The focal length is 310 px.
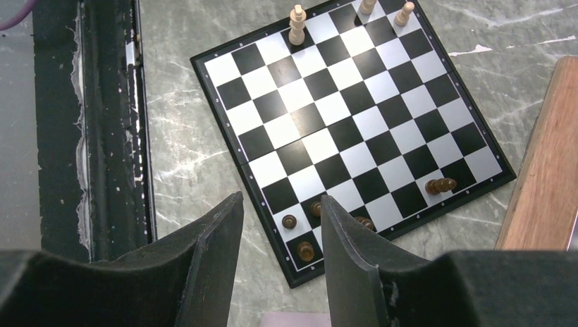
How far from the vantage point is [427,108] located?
13.74 inches

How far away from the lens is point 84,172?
1.142ft

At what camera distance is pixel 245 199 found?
1.142 ft

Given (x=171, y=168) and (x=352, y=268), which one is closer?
(x=352, y=268)

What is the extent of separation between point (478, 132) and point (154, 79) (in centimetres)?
38.6

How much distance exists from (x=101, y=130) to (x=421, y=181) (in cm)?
37.1

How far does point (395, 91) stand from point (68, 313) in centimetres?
36.1

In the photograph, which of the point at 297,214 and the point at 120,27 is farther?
the point at 120,27

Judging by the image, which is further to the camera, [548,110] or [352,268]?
[548,110]

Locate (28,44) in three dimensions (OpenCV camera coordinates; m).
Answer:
(-0.315, -0.145, 0.371)

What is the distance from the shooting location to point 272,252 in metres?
0.339

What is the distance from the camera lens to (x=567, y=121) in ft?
1.150

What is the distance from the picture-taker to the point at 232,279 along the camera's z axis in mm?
122

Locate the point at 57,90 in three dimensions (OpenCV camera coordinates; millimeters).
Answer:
(-274, -86, 361)

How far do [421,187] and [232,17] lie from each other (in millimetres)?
305

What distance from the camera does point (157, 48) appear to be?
37.6 cm

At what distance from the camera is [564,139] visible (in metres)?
0.347

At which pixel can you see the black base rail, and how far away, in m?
(94, 123), 0.358 m
